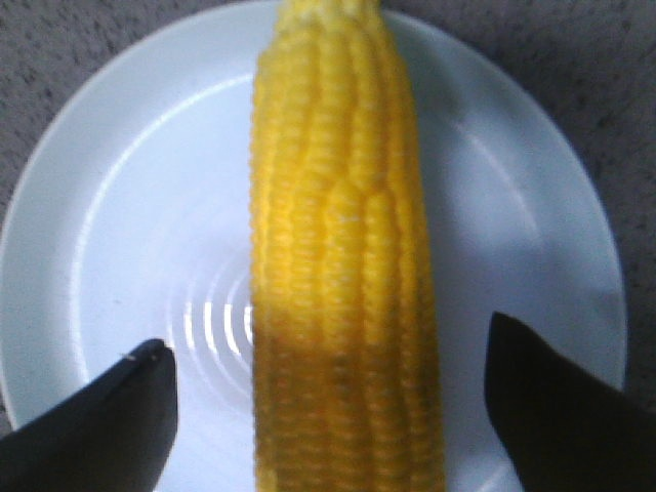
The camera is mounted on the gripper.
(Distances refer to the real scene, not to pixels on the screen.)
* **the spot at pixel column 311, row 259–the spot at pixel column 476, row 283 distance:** 7.0 centimetres
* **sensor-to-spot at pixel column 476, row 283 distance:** 15.7 centimetres
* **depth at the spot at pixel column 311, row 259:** 10.9 centimetres
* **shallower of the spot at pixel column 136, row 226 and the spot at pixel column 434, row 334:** the spot at pixel column 434, row 334
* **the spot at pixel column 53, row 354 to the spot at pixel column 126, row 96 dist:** 8.6 centimetres
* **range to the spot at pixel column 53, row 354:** 16.5 centimetres
